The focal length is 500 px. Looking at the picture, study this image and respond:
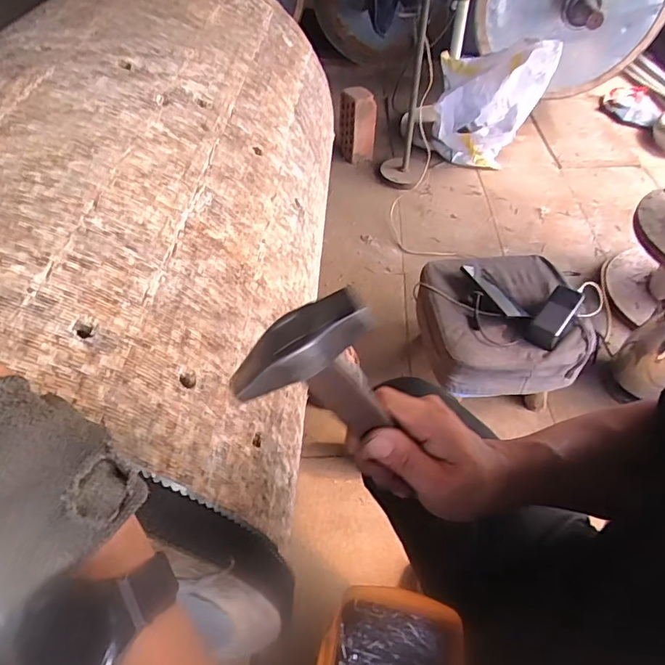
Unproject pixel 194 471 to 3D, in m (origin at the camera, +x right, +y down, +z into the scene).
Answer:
(-0.101, 0.102, 0.365)

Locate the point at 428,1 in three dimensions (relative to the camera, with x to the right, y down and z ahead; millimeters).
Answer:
(261, -899, 1347)

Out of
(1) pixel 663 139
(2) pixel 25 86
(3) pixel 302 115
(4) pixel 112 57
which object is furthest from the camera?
(1) pixel 663 139

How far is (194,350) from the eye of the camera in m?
0.409

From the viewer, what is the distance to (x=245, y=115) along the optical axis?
2.102 ft

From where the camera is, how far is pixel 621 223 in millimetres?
1448

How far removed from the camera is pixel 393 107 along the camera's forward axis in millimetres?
1895

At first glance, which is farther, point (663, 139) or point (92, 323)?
point (663, 139)

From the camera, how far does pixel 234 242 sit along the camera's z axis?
51.3cm

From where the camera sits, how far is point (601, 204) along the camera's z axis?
1530 millimetres

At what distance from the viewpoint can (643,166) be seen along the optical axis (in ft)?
5.414

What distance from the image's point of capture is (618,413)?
0.424m

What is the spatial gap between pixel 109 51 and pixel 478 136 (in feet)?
3.970

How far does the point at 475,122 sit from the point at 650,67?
0.786 meters

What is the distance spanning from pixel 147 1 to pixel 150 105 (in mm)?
264

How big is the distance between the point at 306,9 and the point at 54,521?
2112 mm

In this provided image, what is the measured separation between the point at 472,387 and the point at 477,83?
41.62 inches

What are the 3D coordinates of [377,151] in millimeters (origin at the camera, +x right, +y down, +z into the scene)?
(152, -617, 1690)

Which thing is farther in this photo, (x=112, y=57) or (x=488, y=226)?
(x=488, y=226)

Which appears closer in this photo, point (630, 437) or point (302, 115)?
point (630, 437)

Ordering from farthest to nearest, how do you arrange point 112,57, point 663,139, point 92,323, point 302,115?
point 663,139 > point 302,115 > point 112,57 > point 92,323

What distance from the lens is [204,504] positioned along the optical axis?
1.178 feet

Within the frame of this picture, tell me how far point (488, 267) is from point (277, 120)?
54.5 centimetres
